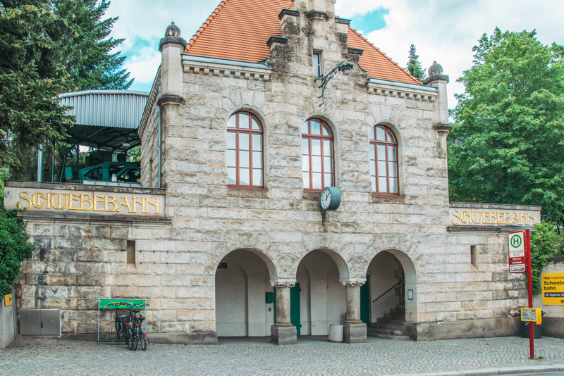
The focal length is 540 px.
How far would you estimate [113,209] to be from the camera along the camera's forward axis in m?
15.0

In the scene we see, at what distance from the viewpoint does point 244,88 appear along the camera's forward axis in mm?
16969

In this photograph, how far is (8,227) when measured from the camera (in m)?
13.2

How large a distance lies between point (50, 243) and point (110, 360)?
152 inches

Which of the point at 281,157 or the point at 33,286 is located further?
the point at 281,157

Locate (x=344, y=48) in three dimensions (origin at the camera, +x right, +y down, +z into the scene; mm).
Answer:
(2114, -4718, 18438)

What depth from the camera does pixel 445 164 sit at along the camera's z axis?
19219mm

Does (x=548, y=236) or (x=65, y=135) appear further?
(x=548, y=236)

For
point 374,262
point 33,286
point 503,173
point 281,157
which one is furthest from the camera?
point 503,173

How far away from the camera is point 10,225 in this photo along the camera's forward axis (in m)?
13.3

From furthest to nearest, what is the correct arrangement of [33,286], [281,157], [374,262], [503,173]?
1. [503,173]
2. [374,262]
3. [281,157]
4. [33,286]

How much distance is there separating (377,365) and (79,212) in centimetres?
868

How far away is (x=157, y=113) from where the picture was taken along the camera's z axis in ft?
58.2

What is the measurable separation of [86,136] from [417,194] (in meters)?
15.8

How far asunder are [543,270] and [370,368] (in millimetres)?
10011

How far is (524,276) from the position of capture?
19.7 meters

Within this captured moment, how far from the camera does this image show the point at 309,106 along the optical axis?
17.6 meters

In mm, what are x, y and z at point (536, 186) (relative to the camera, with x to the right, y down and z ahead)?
(11262, -47, 24109)

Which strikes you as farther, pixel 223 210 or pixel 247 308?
pixel 247 308

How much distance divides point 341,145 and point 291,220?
3.11 meters

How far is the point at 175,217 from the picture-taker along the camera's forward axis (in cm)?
1558

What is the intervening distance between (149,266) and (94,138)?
1309 cm

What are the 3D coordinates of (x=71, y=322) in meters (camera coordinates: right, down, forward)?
(-5.44, 3.49, 14.06)
